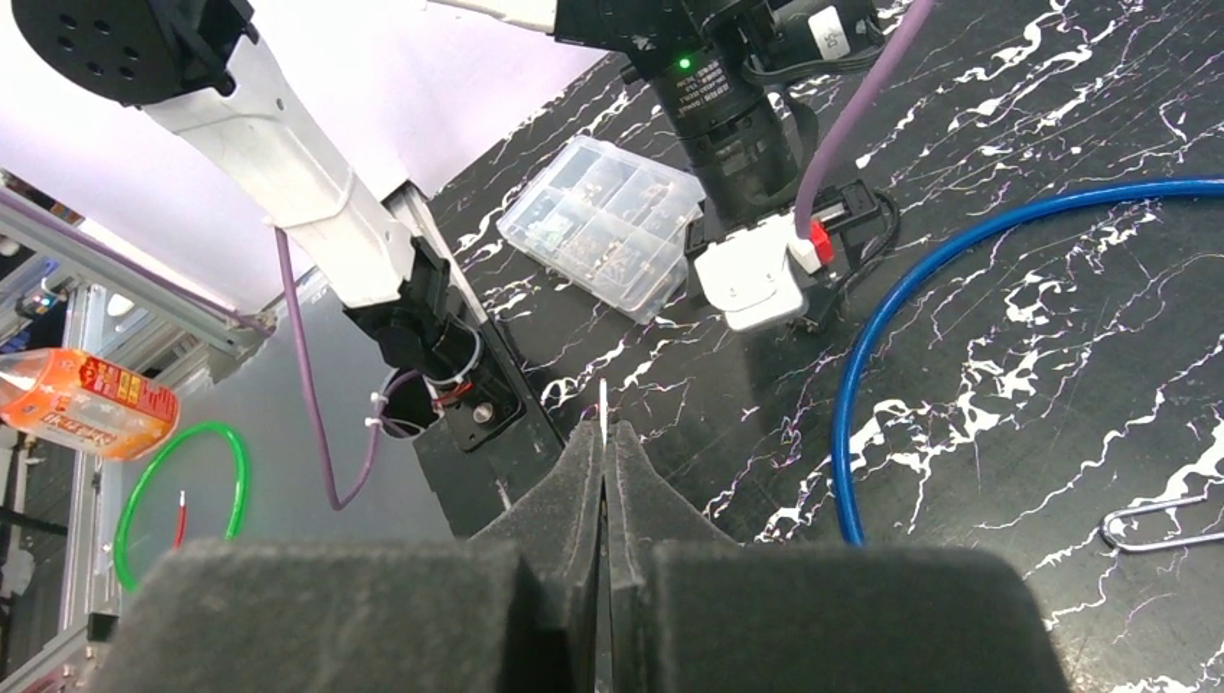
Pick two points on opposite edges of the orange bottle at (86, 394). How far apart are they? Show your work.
Real span: about 10.4 cm
Edges: (70, 447), (98, 359)
Apparent span = sqrt((98 - 70)^2 + (447 - 359)^2) = 92 px
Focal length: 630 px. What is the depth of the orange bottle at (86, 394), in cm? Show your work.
Depth = focal length * real span / apparent span = 630 * 10.4 / 92 = 71.2 cm
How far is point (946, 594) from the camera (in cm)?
3.2
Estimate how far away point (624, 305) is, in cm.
52.8
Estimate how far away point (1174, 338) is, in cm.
37.8
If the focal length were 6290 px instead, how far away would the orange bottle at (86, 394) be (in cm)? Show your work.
Depth = focal length * real span / apparent span = 6290 * 10.4 / 92 = 711.0 cm
